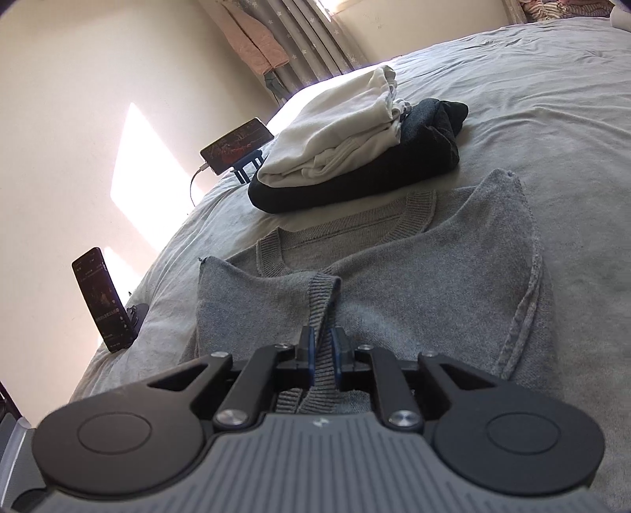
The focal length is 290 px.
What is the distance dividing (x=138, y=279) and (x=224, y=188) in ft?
2.359

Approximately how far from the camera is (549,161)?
188 mm

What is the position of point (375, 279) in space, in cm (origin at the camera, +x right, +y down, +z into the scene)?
(4.1, 1.2, 20.6)

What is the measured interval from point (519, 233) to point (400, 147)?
0.496 ft

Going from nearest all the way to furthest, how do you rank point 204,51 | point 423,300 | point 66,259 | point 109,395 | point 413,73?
point 109,395 < point 423,300 < point 413,73 < point 66,259 < point 204,51

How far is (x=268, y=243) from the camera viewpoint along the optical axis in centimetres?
32.7

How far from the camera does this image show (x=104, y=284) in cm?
36.9

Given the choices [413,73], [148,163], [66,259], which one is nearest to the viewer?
[413,73]

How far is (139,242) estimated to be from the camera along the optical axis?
1.119m

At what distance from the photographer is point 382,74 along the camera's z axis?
0.978 ft

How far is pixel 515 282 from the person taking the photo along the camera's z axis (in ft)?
0.438

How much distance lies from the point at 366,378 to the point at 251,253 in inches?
10.52

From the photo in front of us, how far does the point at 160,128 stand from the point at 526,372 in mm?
1700

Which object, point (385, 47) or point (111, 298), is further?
point (385, 47)

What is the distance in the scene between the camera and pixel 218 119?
5.524 feet

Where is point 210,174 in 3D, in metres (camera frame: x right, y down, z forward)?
(-0.628, -0.509, 1.579)

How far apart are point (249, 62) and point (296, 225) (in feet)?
6.503

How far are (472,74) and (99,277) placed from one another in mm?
773

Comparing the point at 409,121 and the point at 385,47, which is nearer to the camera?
the point at 409,121

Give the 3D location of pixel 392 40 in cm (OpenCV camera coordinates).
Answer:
(54.8, -164.0, 166.4)

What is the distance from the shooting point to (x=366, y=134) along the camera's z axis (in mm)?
272

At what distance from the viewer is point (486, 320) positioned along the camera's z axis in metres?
0.141

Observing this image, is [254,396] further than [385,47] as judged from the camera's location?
No
